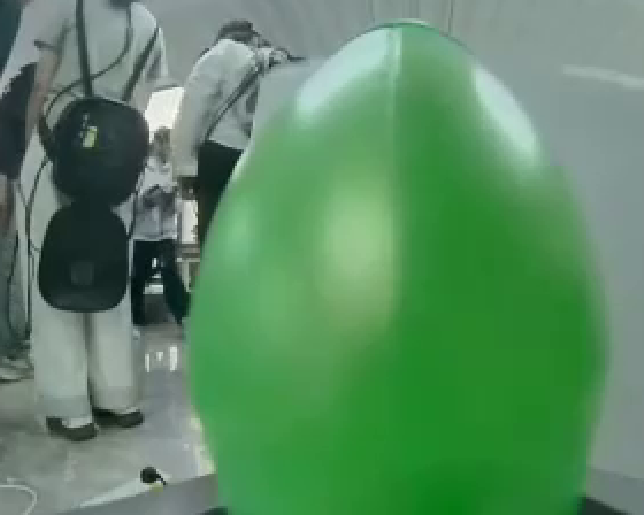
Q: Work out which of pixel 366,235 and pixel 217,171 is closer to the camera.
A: Pixel 366,235.
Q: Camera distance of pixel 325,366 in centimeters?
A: 4 cm.
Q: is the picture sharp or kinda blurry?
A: kinda blurry and soft
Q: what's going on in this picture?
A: a big shiny green rounded object fills the front of the view, with a few people standing around on a shiny floor behind it.
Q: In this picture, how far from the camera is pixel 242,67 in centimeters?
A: 119 cm.
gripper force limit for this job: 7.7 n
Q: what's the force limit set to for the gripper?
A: it's set to 7.7 n.
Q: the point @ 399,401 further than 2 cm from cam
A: Yes.
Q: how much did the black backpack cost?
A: i can't tell the price of the bag from a photo.
